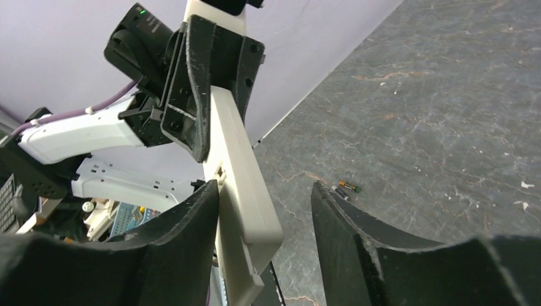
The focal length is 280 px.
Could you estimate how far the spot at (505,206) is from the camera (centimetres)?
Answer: 31.0
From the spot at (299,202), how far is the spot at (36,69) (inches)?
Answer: 25.8
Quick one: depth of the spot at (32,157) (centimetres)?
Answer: 40.4
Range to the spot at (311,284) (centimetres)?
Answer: 42.2
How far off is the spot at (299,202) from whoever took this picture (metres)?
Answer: 0.537
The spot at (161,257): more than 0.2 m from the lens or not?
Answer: Nope
